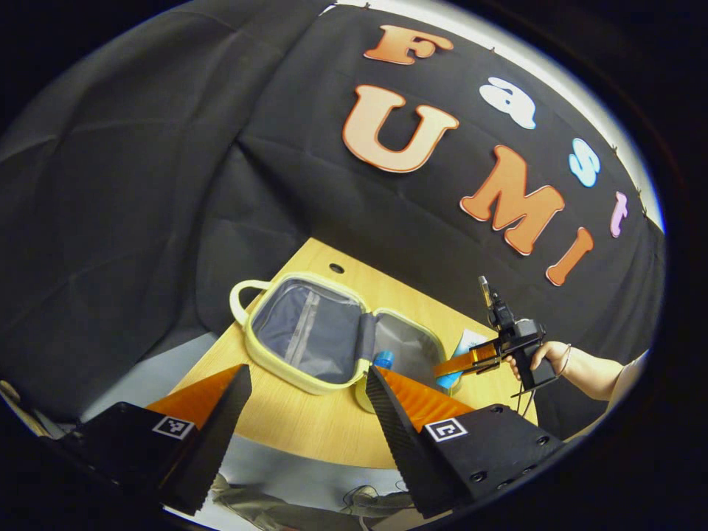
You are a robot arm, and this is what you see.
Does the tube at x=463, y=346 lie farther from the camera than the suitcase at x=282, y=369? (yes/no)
no
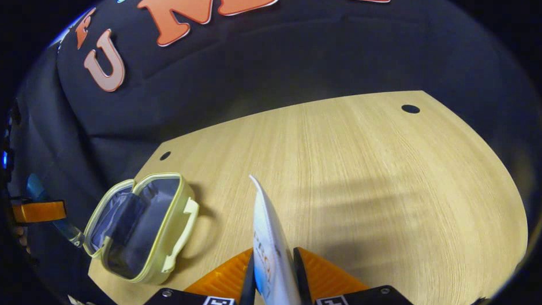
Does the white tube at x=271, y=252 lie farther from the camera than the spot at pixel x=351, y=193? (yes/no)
no
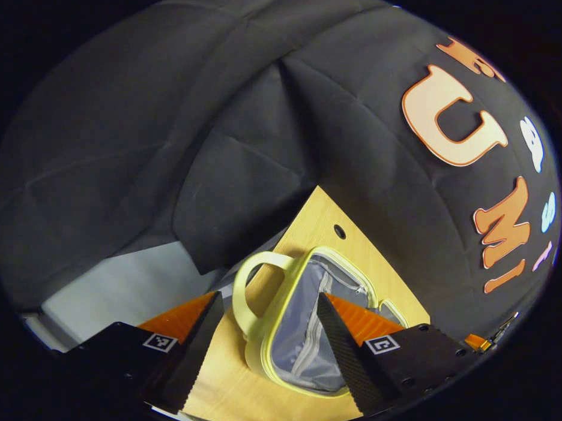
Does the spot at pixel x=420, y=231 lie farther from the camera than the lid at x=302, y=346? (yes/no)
yes
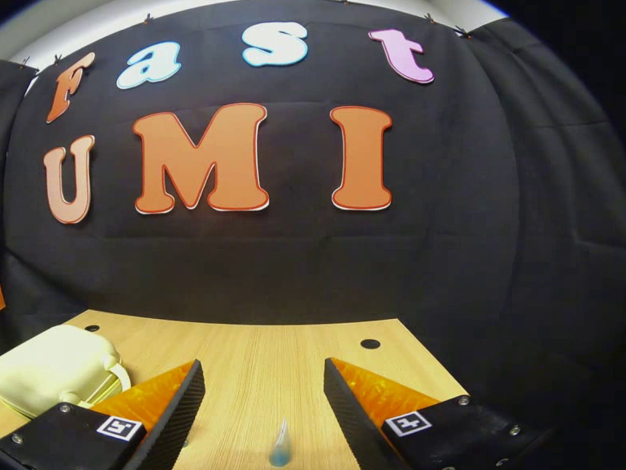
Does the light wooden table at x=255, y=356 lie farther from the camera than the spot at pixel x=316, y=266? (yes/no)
no
